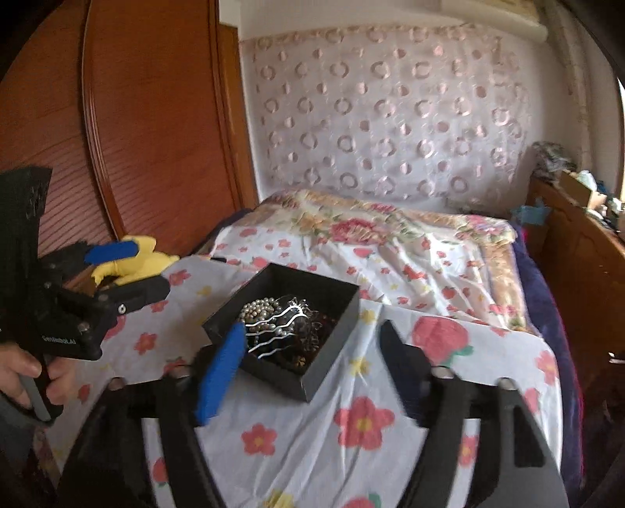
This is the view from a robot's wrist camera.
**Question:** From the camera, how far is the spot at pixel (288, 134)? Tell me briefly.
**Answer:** I'd say 1882 mm.

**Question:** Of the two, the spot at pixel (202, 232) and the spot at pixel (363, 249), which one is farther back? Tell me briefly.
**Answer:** The spot at pixel (202, 232) is more distant.

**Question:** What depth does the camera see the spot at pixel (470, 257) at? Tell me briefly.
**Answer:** Its depth is about 806 mm.

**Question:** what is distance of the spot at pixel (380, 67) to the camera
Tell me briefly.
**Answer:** 1292 mm.

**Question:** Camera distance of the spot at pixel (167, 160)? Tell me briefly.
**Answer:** Roughly 803 mm from the viewpoint.

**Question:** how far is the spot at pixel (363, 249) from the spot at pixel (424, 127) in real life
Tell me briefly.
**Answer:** 1288 mm

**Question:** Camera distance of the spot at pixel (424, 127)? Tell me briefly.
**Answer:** 1454 mm from the camera.

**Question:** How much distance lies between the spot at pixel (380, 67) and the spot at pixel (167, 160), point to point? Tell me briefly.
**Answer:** Estimated: 1596 mm.

